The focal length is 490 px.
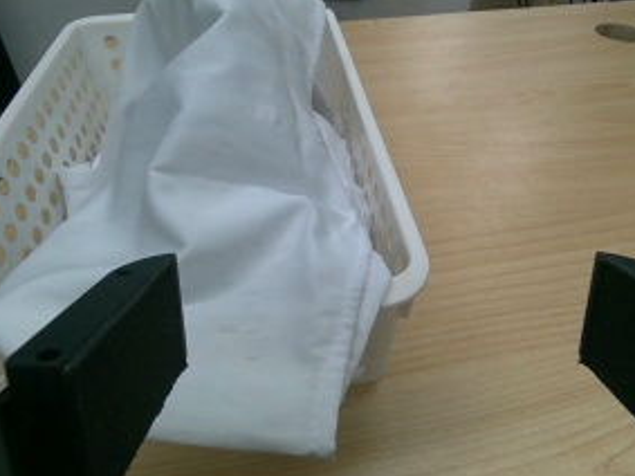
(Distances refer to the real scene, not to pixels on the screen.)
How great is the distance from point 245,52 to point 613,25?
1.648ft

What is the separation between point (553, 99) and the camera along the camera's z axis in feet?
1.28

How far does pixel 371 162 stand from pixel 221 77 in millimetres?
80

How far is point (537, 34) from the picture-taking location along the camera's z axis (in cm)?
48.5

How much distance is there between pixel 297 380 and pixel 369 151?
0.12m

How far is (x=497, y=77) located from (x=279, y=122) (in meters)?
0.32

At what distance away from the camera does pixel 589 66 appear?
1.422ft

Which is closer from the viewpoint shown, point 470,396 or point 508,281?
point 470,396

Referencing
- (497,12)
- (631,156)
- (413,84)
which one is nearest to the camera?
(631,156)

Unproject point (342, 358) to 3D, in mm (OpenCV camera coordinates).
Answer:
(7, 34, 135)

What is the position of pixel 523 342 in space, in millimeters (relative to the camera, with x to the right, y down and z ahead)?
(97, 49, 224)

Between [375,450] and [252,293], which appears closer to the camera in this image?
[252,293]

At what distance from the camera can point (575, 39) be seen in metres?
0.48

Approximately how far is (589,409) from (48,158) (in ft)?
0.94

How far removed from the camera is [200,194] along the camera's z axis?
0.15 meters

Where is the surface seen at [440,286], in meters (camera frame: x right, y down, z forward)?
(0.064, 0.025, 0.249)

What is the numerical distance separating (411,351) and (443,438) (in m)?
0.04

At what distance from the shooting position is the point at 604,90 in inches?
15.69

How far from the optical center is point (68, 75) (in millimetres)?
299

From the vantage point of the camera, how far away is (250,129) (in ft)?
0.52

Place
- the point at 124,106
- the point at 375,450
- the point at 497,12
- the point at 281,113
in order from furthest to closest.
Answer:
the point at 497,12 → the point at 124,106 → the point at 375,450 → the point at 281,113

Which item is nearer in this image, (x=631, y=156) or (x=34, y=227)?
(x=34, y=227)

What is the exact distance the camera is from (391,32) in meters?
0.49
